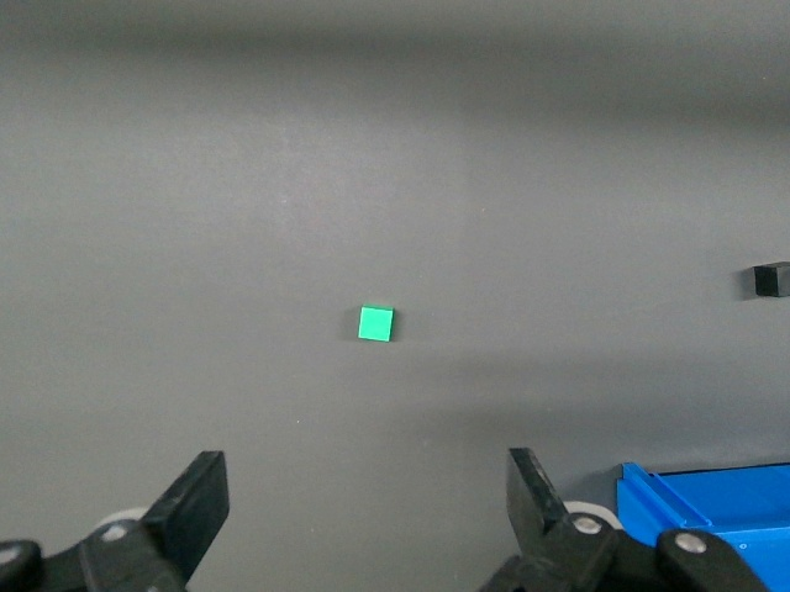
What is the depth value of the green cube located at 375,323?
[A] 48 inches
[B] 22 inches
B
